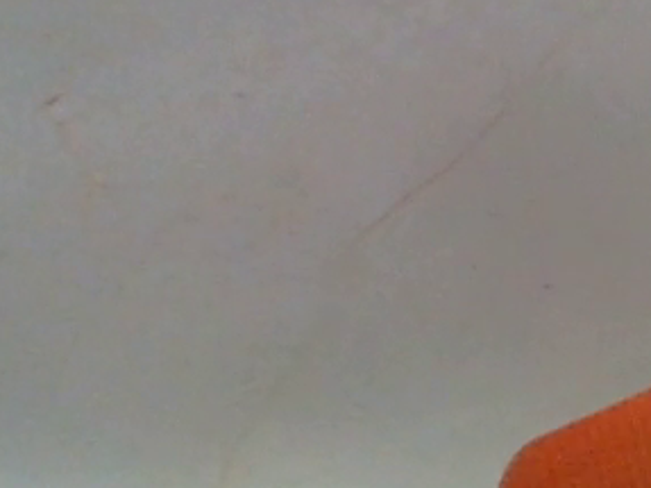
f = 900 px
What's the z-distance of the spot at (23, 282) from the camera (inches)?
5.0 inches

How far does the camera sit from the spot at (370, 343) (inches)?
4.6 inches

please estimate depth for the spot at (157, 116)
Report lengths in inches.
4.8 inches

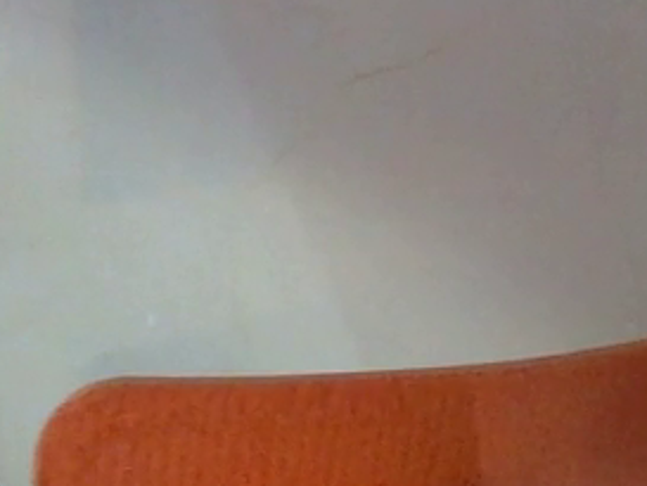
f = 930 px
What's the z-distance of the spot at (93, 290) from the camera (inches)?
12.2 inches

How far does the camera sit from the spot at (375, 3) (inches)?
6.2 inches

please estimate depth for the spot at (105, 129)
Report lengths in inches.
11.0 inches

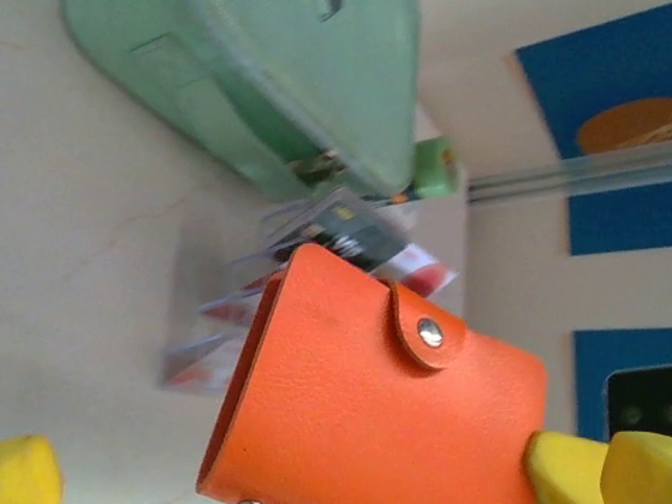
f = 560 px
What's the z-distance of the spot at (609, 183) from the camera (inches)?
32.4 inches

How far does the camera sit from the spot at (345, 47) (inches)?
15.0 inches

please estimate depth for the spot at (210, 10)
Report lengths in inches.
10.4 inches

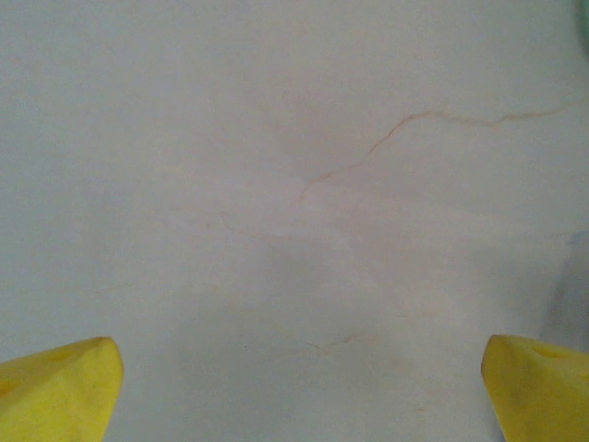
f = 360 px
What's the z-distance of the spot at (567, 341) from the camera (inches)?
6.2 inches

How far does the camera sit from the spot at (256, 390) (inches)?
6.0 inches

please estimate depth for the spot at (179, 168)
Report lengths in inches.
6.4 inches

